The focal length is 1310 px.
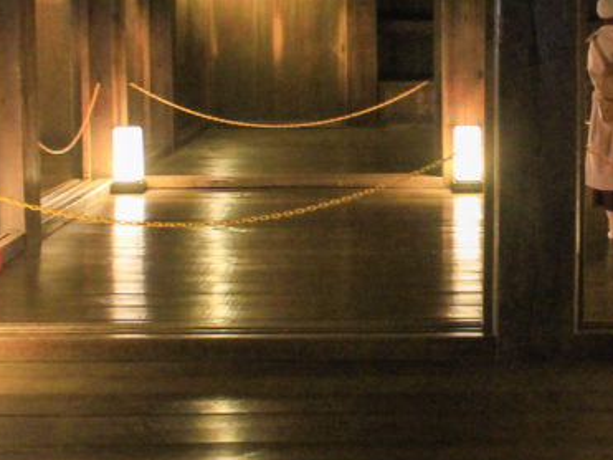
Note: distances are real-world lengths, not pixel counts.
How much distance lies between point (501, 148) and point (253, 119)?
11.6 meters

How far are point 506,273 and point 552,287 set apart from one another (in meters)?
0.23

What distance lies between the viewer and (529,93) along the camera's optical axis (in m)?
5.98

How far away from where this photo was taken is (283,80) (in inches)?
686

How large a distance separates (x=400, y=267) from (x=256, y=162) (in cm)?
554

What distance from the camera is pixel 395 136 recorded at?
1567 centimetres

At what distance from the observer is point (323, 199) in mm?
11341

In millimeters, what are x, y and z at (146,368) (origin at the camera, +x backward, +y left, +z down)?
(-6247, 737, 639)

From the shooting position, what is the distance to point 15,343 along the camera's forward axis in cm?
647

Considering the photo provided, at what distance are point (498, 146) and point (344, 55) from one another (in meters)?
10.8

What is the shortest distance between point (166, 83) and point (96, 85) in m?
2.18

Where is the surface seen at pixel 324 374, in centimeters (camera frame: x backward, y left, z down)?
(-604, -9, 66)

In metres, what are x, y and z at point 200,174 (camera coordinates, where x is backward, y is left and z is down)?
(-12.59, 0.99, -0.53)

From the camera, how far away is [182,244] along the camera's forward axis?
915 centimetres

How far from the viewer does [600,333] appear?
20.3ft

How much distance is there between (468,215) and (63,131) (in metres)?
6.72

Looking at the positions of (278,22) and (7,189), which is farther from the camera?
(278,22)

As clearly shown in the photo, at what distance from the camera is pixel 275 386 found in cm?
588

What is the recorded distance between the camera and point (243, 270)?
815 cm
